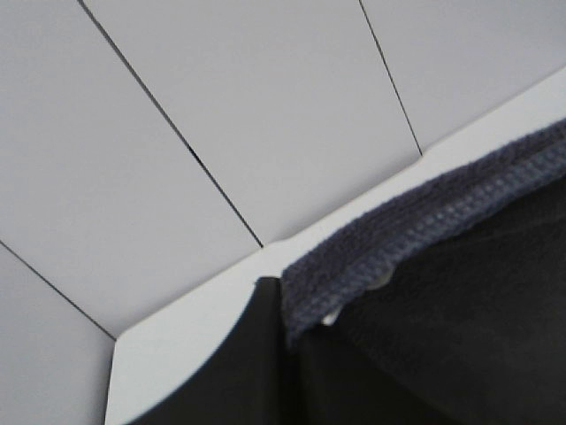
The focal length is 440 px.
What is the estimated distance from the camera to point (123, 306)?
2.343ft

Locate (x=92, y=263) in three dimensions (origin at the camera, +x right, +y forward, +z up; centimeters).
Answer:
(-28.2, 65.7, -10.5)

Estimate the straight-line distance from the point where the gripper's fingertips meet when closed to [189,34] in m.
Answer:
0.500

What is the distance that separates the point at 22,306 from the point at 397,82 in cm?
63.1

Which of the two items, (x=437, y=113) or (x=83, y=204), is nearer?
(x=83, y=204)

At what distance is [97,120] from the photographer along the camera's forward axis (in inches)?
22.07

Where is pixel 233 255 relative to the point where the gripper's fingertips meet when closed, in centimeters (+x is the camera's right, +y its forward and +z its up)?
(-8.0, 61.3, -7.3)

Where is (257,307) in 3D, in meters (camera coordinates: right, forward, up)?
(-0.005, 0.097, -0.025)

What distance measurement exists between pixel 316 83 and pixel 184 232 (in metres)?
0.303

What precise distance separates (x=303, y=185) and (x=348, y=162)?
0.085 m

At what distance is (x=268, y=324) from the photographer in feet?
0.295

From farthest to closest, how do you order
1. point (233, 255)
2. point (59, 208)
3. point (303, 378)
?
point (233, 255), point (59, 208), point (303, 378)

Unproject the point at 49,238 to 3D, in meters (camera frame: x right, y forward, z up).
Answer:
(-0.325, 0.616, -0.063)

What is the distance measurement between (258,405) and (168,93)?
0.558 m

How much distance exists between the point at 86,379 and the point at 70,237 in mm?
209

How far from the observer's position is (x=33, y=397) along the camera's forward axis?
54.5 centimetres

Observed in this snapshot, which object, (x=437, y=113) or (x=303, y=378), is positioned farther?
(x=437, y=113)

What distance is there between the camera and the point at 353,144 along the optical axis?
711 millimetres

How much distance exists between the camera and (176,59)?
55.9 cm

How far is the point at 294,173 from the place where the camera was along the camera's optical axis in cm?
70.1

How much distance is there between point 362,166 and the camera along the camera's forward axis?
2.422 feet

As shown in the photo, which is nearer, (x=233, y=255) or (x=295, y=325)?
(x=295, y=325)

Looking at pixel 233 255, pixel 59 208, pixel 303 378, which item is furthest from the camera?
pixel 233 255

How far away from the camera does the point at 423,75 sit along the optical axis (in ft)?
2.291

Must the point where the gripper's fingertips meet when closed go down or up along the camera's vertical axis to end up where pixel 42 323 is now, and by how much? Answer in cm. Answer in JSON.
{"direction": "down", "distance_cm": 14.9}

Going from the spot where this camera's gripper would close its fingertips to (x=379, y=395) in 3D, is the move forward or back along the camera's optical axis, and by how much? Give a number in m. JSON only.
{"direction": "back", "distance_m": 0.055}

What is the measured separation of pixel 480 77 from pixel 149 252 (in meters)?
0.612
